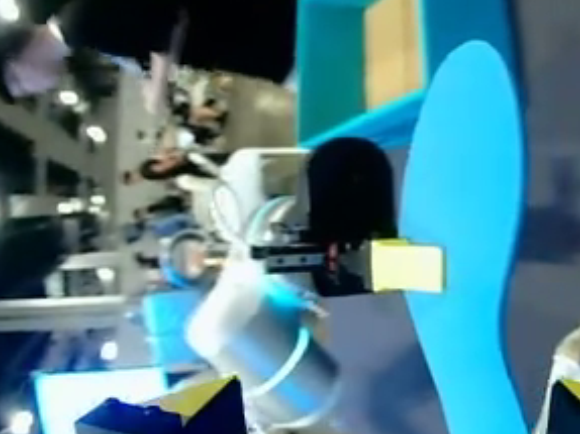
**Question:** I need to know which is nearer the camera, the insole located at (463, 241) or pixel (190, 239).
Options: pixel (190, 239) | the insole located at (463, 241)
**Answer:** the insole located at (463, 241)

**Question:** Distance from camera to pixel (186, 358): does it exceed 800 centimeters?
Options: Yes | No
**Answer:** No

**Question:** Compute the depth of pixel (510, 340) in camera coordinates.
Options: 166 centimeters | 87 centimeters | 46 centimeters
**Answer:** 46 centimeters

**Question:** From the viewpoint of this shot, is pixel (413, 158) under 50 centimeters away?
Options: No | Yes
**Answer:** Yes

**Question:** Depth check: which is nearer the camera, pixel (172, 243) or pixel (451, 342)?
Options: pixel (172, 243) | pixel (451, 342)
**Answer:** pixel (451, 342)

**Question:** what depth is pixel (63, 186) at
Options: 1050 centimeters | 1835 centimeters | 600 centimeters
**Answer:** 600 centimeters

